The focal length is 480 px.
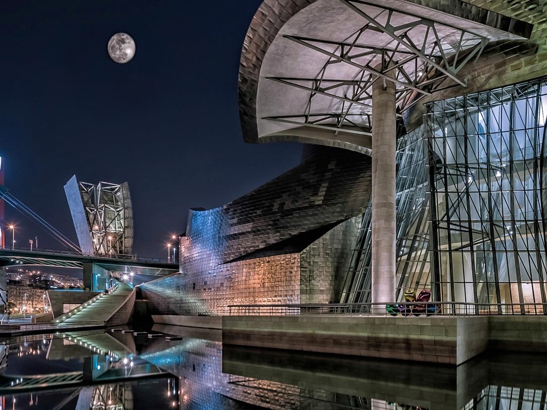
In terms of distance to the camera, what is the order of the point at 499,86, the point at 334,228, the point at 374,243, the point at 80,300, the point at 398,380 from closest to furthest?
the point at 398,380 → the point at 374,243 → the point at 499,86 → the point at 334,228 → the point at 80,300

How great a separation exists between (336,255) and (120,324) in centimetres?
2679

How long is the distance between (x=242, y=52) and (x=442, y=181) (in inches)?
446

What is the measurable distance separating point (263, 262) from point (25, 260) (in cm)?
4842

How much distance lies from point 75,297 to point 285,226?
85.9 ft

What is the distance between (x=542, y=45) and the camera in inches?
829

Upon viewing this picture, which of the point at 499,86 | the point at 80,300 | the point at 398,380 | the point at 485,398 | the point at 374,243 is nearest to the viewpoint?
the point at 485,398

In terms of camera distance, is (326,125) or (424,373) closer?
(424,373)

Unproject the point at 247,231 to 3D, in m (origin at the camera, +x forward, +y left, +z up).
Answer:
(32.34, 1.80, -1.83)

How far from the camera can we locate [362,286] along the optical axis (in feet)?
82.1

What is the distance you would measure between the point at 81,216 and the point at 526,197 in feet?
196

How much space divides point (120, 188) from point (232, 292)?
4240 cm

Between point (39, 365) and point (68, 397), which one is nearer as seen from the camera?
point (68, 397)

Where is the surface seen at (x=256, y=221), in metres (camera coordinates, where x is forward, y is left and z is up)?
(31.95, 1.13, -1.13)

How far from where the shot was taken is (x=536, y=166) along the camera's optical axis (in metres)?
21.5

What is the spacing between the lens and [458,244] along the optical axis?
853 inches

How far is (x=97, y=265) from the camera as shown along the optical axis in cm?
6669

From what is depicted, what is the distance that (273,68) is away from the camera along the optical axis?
2133 centimetres

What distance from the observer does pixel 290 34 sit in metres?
18.6

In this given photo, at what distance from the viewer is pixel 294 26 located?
59.0ft

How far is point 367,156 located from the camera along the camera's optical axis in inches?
1188

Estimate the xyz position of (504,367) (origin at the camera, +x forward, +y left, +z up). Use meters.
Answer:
(12.87, -6.25, -4.40)

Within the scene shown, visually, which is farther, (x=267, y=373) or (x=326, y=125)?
(x=326, y=125)
